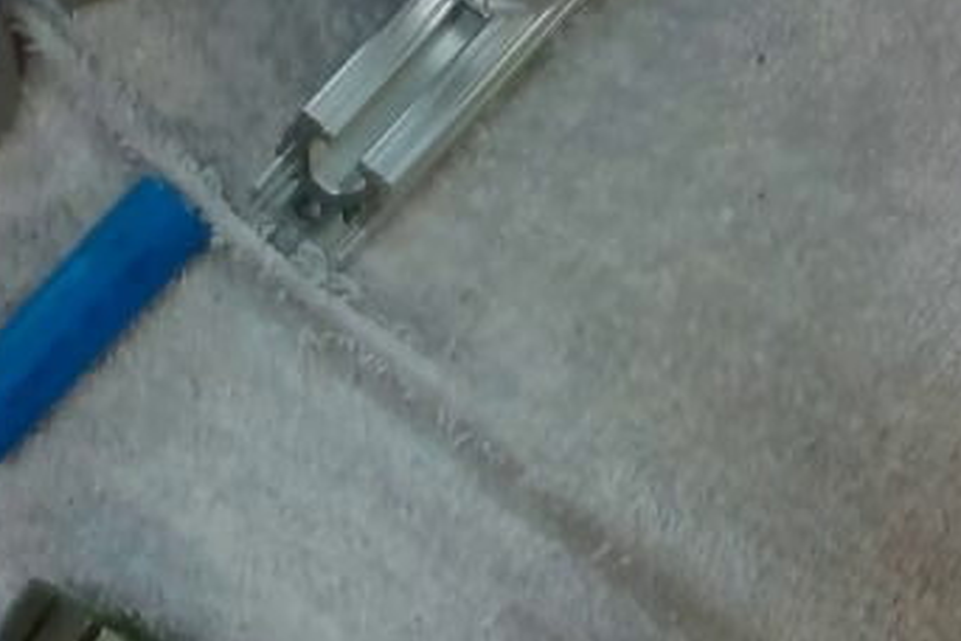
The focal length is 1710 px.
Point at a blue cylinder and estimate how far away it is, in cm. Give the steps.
Position in the image: (18, 375)
Edge pixels: (38, 288), (103, 350)
Size in pixels = √((103 - 38)² + (350 - 288)²) = 90 px
True size ≈ 1.7 cm
Depth = focal length · true size / size in pixels = 1710 · 1.7 / 90 = 32.3 cm
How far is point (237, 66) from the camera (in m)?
0.368
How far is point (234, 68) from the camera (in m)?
0.368
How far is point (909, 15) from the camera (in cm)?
39.2
